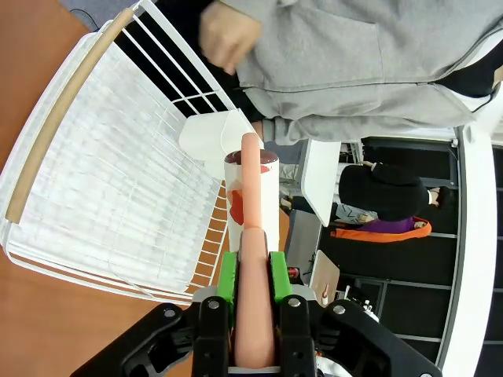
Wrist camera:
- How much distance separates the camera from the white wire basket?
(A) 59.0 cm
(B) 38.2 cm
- B
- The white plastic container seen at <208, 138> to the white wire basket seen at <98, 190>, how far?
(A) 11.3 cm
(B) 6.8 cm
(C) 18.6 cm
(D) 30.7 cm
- C
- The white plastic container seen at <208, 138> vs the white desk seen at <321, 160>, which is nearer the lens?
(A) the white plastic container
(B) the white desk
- A
